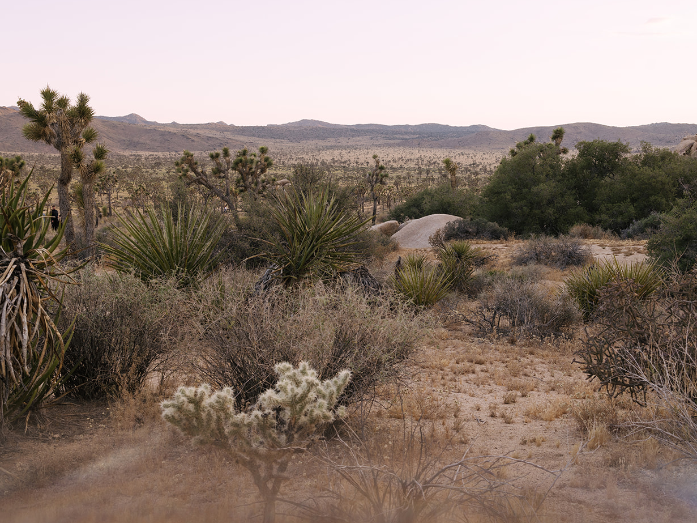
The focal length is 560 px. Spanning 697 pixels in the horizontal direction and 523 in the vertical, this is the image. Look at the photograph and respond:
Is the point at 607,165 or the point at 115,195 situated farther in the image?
the point at 115,195

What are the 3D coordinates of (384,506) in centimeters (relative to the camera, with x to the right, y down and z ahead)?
(24, 159, 362)

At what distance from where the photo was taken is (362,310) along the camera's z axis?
589 cm

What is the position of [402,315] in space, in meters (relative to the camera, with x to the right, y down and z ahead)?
(0.62, 0.62, 6.30)

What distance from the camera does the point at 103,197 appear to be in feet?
185

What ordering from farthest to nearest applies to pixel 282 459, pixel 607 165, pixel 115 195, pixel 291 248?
pixel 115 195
pixel 607 165
pixel 291 248
pixel 282 459

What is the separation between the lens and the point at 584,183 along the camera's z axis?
1060 inches

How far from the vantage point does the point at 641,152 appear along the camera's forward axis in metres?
27.9

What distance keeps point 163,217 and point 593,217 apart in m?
22.4

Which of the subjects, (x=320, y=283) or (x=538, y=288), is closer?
(x=320, y=283)

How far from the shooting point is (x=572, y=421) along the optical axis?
19.0 ft

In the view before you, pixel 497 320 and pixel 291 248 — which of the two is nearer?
pixel 291 248

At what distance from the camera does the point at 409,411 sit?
19.5ft

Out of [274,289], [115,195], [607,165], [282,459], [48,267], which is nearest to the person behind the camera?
[282,459]

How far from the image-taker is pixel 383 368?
215 inches

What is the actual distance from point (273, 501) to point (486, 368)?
5.31 meters

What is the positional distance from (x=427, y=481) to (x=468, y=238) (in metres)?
21.8

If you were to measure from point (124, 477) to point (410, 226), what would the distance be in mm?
23443

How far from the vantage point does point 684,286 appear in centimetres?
518

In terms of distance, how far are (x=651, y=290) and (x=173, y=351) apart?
836 cm

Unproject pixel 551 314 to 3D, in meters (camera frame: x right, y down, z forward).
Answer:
(3.80, 0.98, 10.18)

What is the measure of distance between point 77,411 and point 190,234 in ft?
11.1

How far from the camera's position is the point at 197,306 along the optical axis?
6.69 meters
